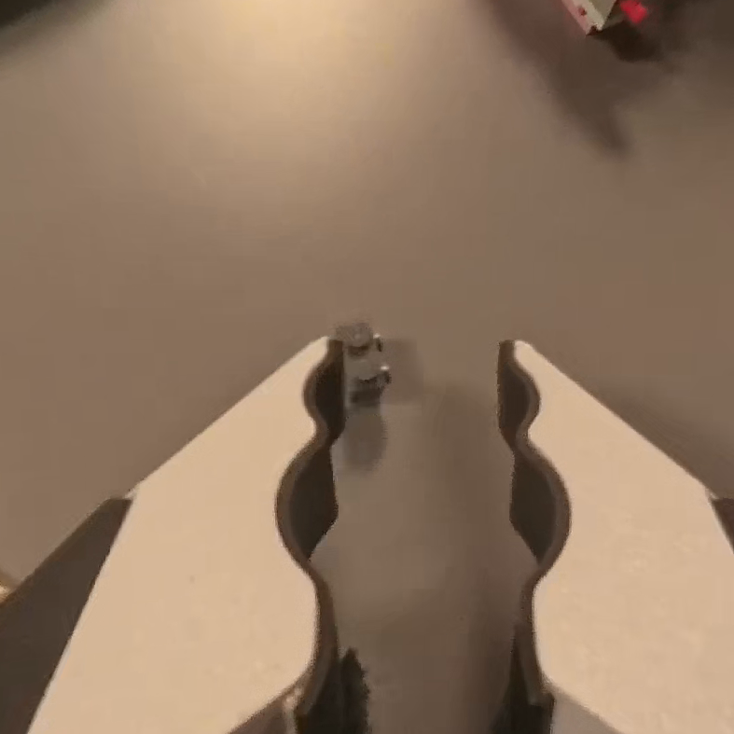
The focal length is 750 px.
**Please report the distance between the lens and the grey table at pixel (506, 208). [cm]**
approx. 20 cm

**Measure how far the grey table at pixel (506, 208) and the point at (434, 110) are from each other. [cm]**
approx. 3 cm

**quick check: the point at (650, 520) or the point at (434, 110) closer to cam?**
the point at (650, 520)

**how about the point at (657, 273), is it farther than 40 cm from the camera
Write 1 for yes and 0 for no.**
0

**Check the photo: how much farther is the point at (47, 71) than the point at (291, 437)? [cm]**
approx. 9 cm

**Camera distance of the point at (727, 39)? [cm]**
approx. 23 cm

**Could you estimate how far the point at (85, 484) is from the camera? [cm]**
approx. 17 cm

**how far is the point at (47, 71) from the point at (650, 520) in real life
[cm]**
approx. 18 cm

